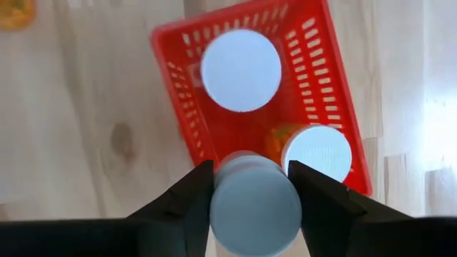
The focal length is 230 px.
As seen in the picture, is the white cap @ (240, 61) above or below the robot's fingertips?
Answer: Above
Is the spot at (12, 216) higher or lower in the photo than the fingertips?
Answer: Lower
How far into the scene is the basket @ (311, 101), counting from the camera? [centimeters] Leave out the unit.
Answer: 19.0
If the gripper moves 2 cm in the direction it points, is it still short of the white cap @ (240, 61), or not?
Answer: Yes
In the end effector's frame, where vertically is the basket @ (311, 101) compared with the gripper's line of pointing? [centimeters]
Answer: up by 1.0
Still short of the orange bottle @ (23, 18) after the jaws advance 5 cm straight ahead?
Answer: Yes
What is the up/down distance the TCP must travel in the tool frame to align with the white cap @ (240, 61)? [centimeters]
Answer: up by 4.6
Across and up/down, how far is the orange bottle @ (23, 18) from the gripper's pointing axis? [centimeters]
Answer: left by 16.6 and up by 7.2
